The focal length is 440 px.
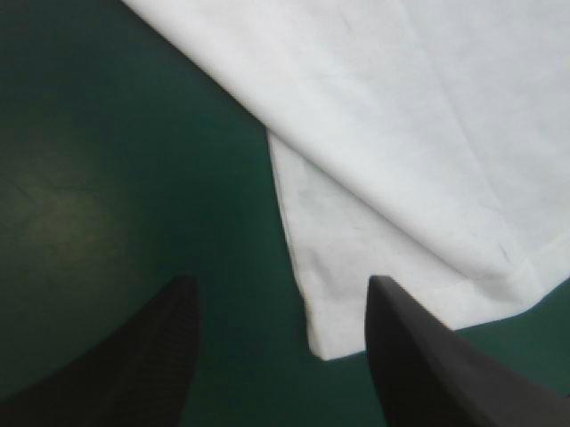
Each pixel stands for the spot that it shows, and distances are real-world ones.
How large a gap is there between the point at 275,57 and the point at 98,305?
13.5cm

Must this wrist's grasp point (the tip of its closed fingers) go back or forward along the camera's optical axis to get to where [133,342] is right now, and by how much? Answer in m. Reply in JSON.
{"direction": "back", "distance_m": 0.037}

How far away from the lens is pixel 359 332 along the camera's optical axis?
212 mm

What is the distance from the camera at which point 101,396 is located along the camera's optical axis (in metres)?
0.066

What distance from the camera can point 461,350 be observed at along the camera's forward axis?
0.265 feet

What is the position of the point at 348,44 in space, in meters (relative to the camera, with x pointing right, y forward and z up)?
(0.029, 0.189, 0.063)

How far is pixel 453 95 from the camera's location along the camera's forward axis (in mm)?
199

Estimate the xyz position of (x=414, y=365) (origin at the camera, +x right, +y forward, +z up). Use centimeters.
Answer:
(2.5, 8.4, -3.3)

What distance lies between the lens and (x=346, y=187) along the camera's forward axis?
20.0 centimetres

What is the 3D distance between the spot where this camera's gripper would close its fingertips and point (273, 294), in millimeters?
91

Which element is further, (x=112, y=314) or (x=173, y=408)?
(x=112, y=314)

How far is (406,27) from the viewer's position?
0.623ft

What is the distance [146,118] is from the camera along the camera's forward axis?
188mm

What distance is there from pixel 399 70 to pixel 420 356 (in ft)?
0.469

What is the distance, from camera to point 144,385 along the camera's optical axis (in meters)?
0.078

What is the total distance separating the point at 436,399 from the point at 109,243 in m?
0.160

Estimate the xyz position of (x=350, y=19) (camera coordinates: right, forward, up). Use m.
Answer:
(0.029, 0.187, 0.073)

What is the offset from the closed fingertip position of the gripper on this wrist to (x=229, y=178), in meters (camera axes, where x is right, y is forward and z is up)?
(-0.025, 0.076, 0.037)

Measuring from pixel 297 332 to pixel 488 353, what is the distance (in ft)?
0.330

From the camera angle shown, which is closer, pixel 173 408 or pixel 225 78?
pixel 173 408

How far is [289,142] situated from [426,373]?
129mm

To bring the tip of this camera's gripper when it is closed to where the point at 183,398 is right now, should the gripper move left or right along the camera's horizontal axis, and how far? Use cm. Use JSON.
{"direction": "left", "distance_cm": 2.5}

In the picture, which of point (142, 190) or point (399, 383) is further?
point (142, 190)

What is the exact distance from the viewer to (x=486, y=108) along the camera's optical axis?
0.201 metres

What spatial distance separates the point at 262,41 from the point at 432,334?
0.455ft
